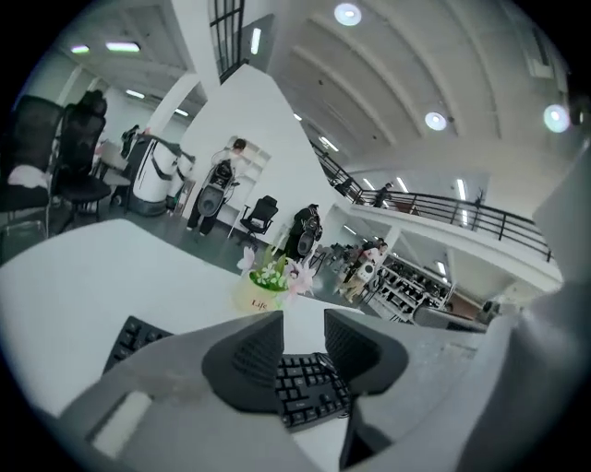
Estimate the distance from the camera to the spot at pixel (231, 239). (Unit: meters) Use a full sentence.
The camera is separated from the spot at pixel (231, 239) by 2.43 meters.
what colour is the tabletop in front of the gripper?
White
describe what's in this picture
A fisheye view past two black gripper fingers shows a white desk with a black keyboard and a small potted flower arrangement, with people and office chairs in a large room with an upper railing behind.
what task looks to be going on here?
The gripper is held open over a keyboard on a desk, perhaps about to press keys or pick something up.
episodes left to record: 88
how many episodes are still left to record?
88 episodes
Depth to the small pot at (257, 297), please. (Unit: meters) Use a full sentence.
The small pot at (257, 297) lies at roughly 0.29 meters from the camera.
